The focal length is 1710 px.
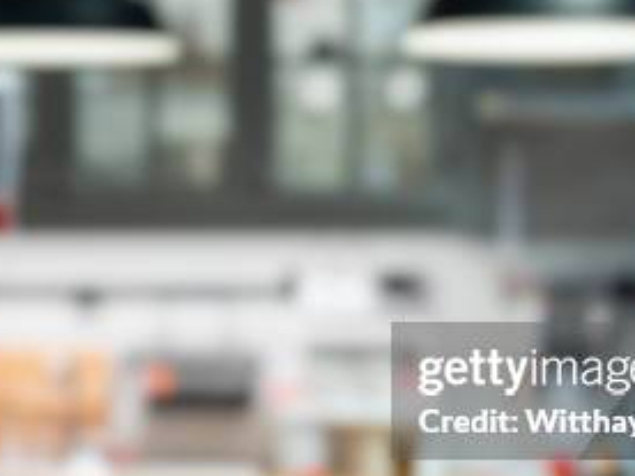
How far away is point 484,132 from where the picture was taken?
4076 mm

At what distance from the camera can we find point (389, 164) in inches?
159

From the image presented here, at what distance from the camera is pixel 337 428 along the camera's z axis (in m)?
3.84

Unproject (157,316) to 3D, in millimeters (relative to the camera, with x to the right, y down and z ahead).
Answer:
(-398, 195, 4240)

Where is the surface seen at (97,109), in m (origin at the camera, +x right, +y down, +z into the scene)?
(-0.52, -0.30, 4.02)

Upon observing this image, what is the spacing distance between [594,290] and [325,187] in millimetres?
744

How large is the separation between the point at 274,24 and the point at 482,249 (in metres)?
0.76

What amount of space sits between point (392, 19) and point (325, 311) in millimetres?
734

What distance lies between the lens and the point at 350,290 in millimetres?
4200

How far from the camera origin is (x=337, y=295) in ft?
13.8

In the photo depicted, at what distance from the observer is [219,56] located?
4.03m

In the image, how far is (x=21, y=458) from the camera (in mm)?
3906

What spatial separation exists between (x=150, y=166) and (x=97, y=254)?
1.09ft

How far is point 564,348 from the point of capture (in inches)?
17.7

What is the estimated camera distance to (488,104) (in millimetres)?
3792

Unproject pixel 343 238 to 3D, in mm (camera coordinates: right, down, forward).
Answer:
(65, 0, 4235)

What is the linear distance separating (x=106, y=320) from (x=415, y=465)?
3.80 metres

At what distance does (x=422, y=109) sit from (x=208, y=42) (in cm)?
53
